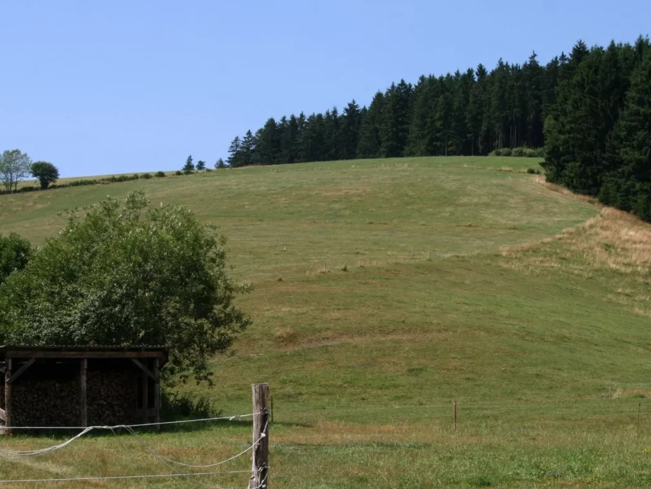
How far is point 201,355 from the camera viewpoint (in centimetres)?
3842

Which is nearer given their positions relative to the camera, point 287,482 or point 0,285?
point 287,482

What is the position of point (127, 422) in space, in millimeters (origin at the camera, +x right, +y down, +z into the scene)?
(-7138, 6423, 32922)

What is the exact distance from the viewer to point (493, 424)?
31421mm

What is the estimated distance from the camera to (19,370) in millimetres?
29440

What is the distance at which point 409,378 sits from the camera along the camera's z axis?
44708mm

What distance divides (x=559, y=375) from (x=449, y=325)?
8.99 meters

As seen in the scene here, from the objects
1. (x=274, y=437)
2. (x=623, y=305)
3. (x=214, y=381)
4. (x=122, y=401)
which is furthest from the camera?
(x=623, y=305)

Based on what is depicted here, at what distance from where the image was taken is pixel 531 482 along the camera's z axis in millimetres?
17555

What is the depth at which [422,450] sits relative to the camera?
76.1ft

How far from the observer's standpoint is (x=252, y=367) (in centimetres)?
4640

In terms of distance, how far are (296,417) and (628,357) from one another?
23.7 meters

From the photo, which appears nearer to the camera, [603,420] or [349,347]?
[603,420]

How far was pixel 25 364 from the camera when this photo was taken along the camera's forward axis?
29.6m

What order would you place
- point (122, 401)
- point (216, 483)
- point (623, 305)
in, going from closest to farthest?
1. point (216, 483)
2. point (122, 401)
3. point (623, 305)

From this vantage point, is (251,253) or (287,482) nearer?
(287,482)

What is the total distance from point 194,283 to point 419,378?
43.8ft

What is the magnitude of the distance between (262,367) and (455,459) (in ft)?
84.8

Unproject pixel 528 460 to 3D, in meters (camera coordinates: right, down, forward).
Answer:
(4.61, 4.90, 20.52)

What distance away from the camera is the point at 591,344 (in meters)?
52.3

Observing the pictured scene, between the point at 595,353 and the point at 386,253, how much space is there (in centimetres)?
2436

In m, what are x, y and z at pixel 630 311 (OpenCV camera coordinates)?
(21.24, 4.66, 63.13)

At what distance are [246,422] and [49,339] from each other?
828cm
